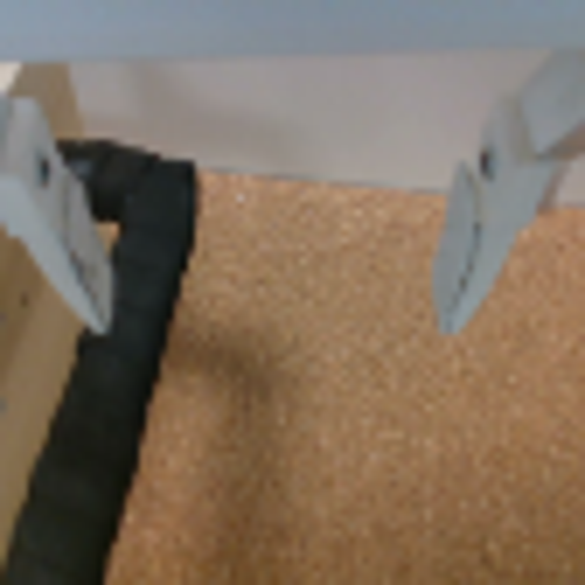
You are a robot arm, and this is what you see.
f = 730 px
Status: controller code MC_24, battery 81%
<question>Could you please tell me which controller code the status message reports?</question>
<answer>The reported controller code is MC_24.</answer>
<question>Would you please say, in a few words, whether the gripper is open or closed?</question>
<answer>It is open.</answer>
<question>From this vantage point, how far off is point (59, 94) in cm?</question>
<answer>35.4</answer>
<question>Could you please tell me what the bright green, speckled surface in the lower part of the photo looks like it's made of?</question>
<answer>The speckled surface is actually brown rather than green, and it looks like cork.</answer>
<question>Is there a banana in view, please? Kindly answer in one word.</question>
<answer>No</answer>
